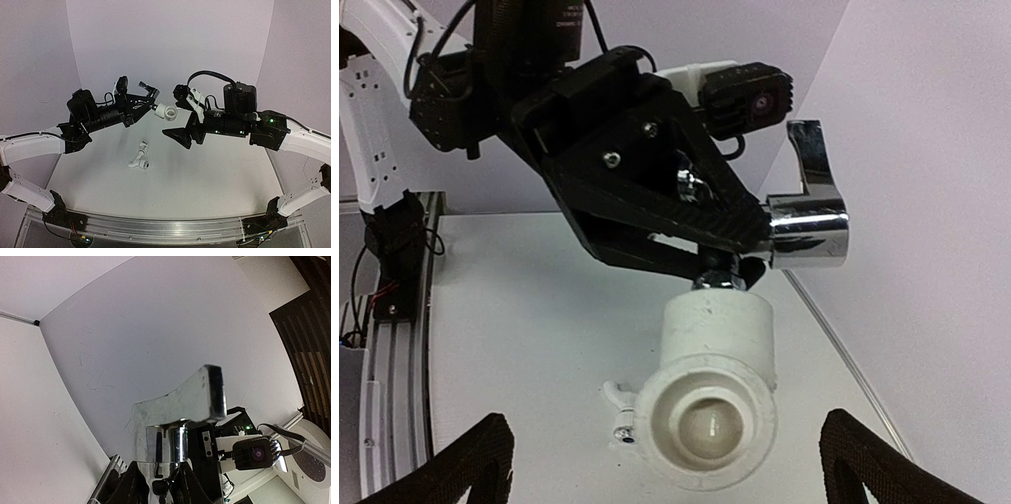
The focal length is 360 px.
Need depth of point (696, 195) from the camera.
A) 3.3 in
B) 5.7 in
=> B
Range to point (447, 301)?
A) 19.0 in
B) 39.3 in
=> A
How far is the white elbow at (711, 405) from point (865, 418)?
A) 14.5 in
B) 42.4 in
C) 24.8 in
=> C
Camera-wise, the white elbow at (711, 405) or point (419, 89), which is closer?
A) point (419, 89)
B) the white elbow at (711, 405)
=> B
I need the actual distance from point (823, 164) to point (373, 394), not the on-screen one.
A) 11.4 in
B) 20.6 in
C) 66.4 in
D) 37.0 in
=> B
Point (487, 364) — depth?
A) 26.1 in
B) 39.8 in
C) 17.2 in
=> C
